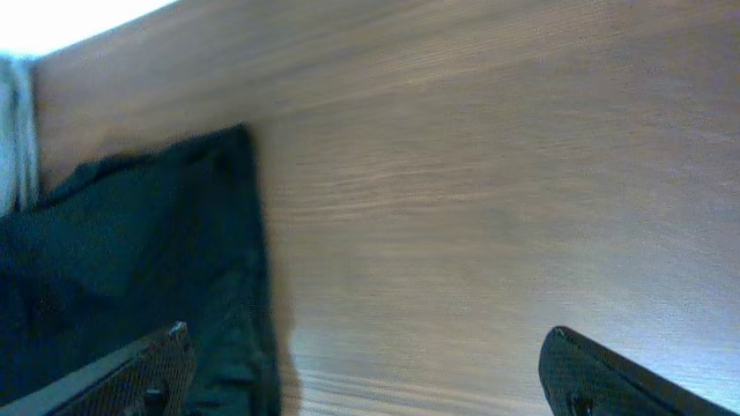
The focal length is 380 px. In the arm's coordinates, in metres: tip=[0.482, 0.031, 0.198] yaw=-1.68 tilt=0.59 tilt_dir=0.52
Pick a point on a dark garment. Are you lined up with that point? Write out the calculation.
Dark garment: pixel (134, 255)
Spot straight below the gripper: (466, 263)
Offset right in the image ~ -0.337 m
Offset up in the image ~ -0.007 m, ignoring height (the point only appears above the landing spot because of the viewpoint)
Image right, in the arm's axes = (cos(yaw), sin(yaw)) = (cos(-1.68), sin(-1.68)) = (-0.109, -0.994)
Image up, in the arm's axes = (-sin(yaw), cos(yaw)) = (0.994, -0.109)
Move = offset right * image right + offset up * image up = -0.337 * (-0.109, -0.994) + (-0.007) * (0.994, -0.109) = (0.030, 0.336) m
Goal = tip + move = (0.482, 0.031) + (0.030, 0.336) = (0.512, 0.367) m
Distance to move = sqrt(0.030**2 + 0.336**2) = 0.337 m
Lined up (within 0.02 m)? 0.337 >= 0.02, so no
